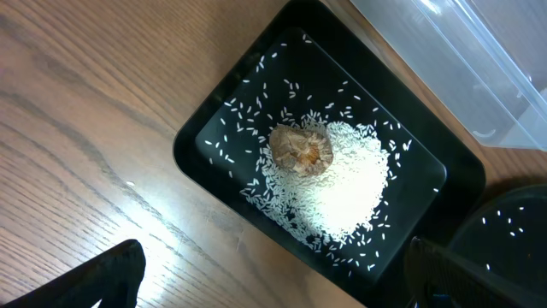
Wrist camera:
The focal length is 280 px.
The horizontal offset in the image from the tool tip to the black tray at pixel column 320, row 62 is 0.046 meters right.
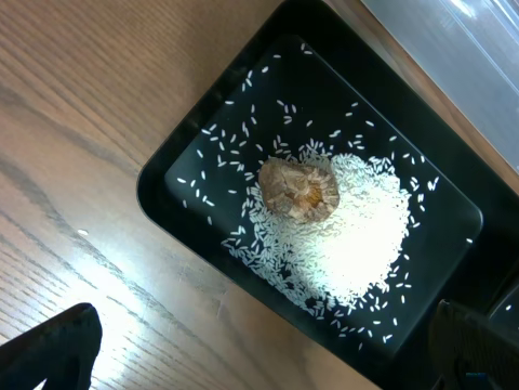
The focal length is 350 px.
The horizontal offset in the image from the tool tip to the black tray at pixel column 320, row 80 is 0.044 meters right.
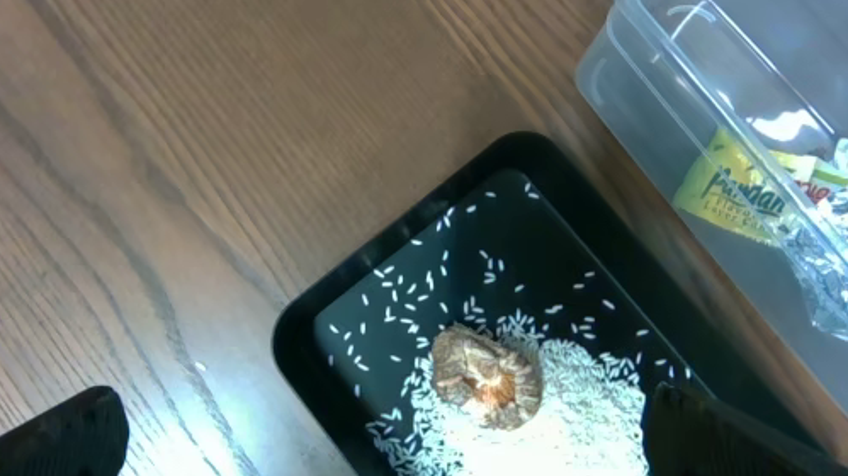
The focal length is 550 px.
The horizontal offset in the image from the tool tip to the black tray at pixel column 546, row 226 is 0.096 meters right.
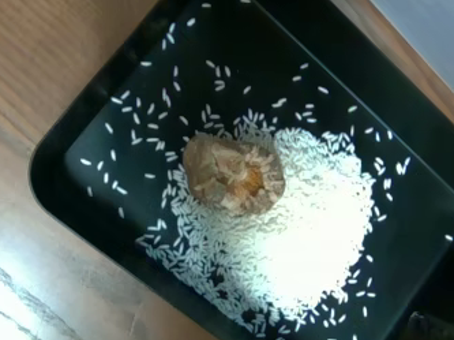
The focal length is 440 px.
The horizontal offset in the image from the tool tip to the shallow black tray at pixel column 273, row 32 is 0.051 meters right.
